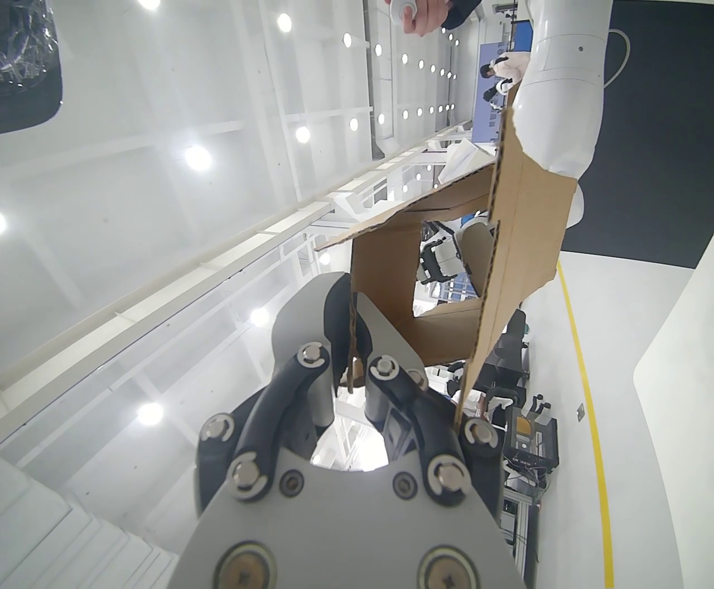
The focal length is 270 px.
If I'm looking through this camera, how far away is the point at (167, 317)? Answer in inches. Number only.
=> 188.9
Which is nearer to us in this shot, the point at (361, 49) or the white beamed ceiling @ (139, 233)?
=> white beamed ceiling @ (139, 233)
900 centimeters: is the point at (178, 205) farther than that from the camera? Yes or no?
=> no
